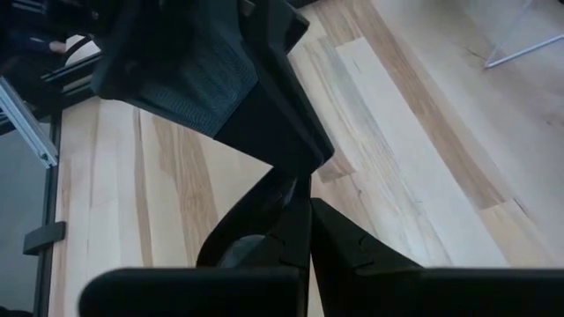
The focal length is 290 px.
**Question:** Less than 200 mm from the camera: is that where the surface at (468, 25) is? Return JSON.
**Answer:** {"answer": false}

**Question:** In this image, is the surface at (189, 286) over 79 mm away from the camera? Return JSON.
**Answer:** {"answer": false}

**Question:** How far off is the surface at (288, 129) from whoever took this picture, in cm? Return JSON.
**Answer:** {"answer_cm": 10.6}

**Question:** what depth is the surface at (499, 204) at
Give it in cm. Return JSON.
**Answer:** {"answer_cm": 27.9}

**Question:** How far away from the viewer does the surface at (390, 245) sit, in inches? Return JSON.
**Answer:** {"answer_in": 11.3}

